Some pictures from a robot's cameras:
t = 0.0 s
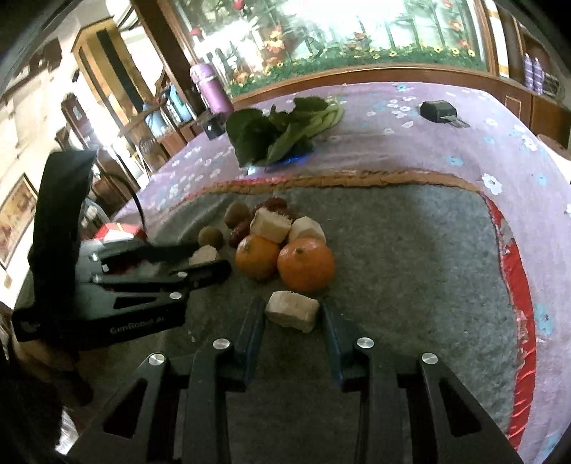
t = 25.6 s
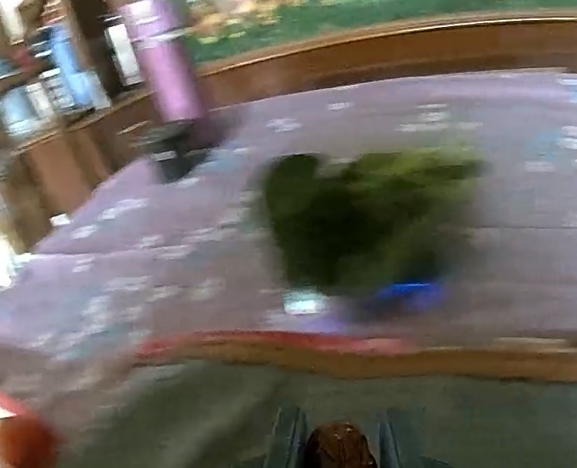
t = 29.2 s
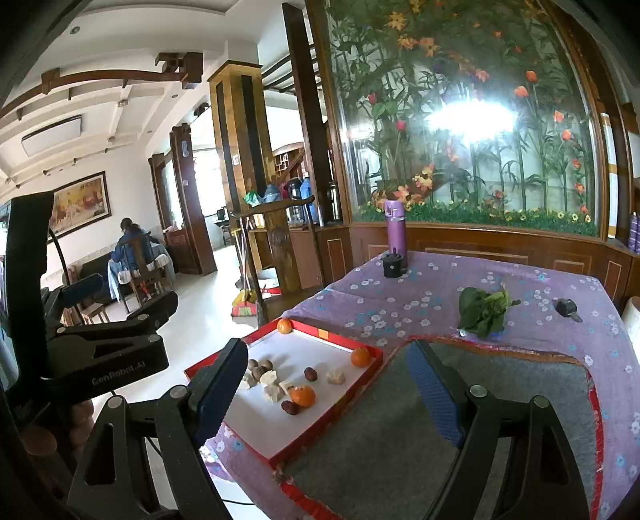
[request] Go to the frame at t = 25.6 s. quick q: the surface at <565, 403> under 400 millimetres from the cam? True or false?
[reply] True.
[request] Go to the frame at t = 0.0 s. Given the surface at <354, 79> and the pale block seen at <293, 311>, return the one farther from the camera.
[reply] The surface at <354, 79>.
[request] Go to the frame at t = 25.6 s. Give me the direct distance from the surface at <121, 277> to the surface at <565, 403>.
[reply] 367 millimetres.
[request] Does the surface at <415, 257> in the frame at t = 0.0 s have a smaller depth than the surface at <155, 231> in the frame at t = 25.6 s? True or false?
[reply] True.
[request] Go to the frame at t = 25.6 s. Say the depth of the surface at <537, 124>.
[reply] 424 millimetres.
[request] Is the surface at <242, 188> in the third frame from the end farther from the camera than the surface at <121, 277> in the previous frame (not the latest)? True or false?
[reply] False.
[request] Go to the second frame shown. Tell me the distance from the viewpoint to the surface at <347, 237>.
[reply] 290 millimetres.
